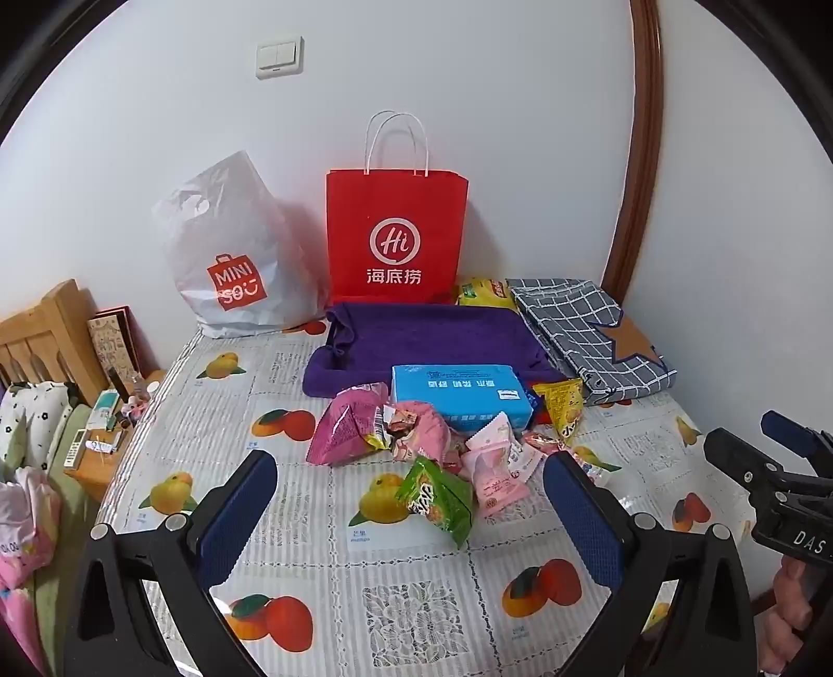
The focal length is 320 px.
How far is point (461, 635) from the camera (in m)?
0.19
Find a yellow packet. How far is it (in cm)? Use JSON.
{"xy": [562, 398], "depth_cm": 36.8}
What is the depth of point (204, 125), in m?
0.39
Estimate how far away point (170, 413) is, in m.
0.36
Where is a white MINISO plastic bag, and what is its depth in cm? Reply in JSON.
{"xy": [232, 252], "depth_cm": 42.7}
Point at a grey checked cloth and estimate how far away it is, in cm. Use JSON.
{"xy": [559, 309], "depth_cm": 61.6}
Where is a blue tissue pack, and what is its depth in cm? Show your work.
Position in the image: (467, 393)
Endpoints: (391, 399), (527, 399)
Size in pixels = 527 - 391 = 136 px
Actual size ≈ 15.6 cm
Depth = focal length · actual size / size in pixels = 320 · 15.6 / 136 = 36.7 cm
